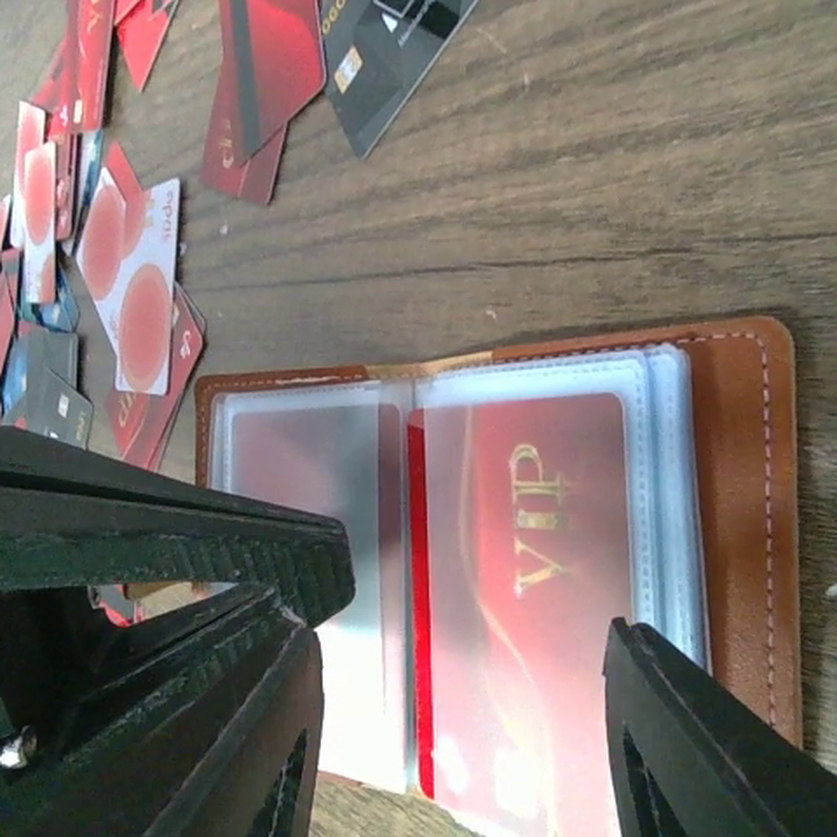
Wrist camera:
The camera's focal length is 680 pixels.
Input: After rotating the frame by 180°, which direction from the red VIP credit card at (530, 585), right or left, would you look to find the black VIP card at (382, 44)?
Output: Right.
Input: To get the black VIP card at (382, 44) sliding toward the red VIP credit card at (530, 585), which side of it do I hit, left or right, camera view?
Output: Left.
